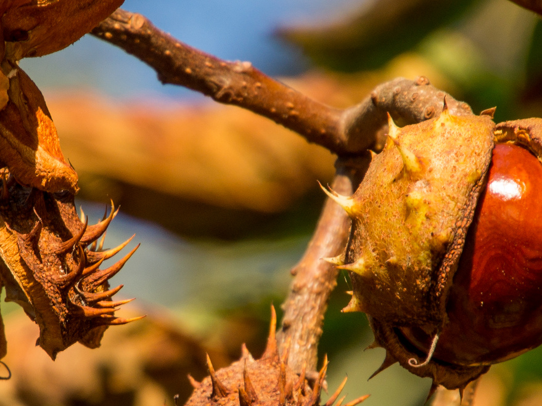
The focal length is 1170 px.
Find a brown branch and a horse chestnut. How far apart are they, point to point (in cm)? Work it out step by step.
Brown branch: at (272, 91), depth: about 23.6 cm
Horse chestnut: at (490, 241), depth: about 19.4 cm
Difference in the image plane: about 4.6 cm
Depth difference = 23.6 - 19.4 = 4.2 cm
Total distance = sqrt(difference in the image plane^2 + depth difference^2) = sqrt(4.6^2 + 4.2^2) = 6.2 cm
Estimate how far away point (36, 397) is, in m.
0.351
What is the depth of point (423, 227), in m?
0.188
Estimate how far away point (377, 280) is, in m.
0.192
